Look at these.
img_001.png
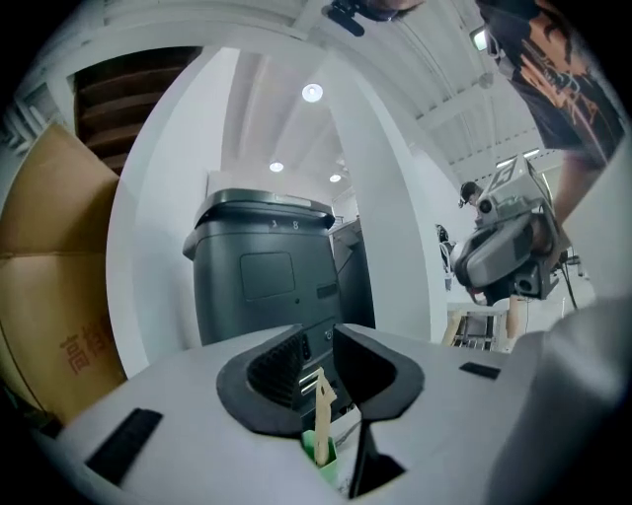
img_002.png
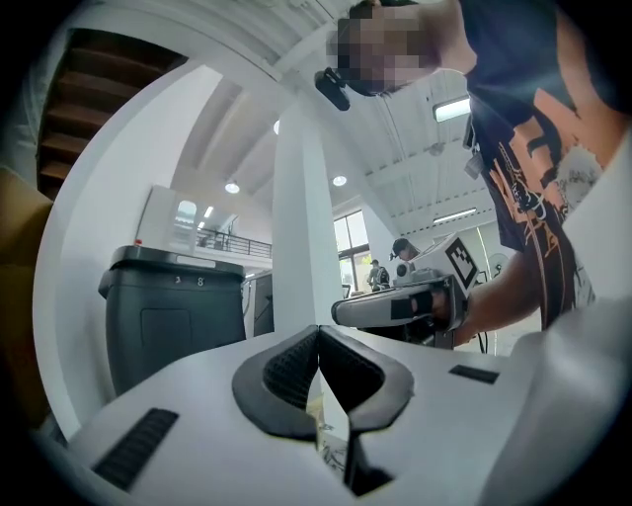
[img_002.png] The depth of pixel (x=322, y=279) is 541mm.
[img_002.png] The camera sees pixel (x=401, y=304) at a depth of 114mm.
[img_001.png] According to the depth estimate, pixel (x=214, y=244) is 365mm from the camera.
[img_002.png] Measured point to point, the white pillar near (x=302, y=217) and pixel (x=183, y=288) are 519mm apart.
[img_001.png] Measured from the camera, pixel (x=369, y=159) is 555mm away.
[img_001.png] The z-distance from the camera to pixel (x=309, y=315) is 473mm.
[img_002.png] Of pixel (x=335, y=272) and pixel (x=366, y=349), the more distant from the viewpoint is pixel (x=335, y=272).
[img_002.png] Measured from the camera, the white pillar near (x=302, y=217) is 623mm away.
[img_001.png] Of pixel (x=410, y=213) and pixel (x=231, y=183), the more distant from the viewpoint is pixel (x=231, y=183).
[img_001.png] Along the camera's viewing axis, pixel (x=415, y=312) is 432mm out.
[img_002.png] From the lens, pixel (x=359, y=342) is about 77mm away.
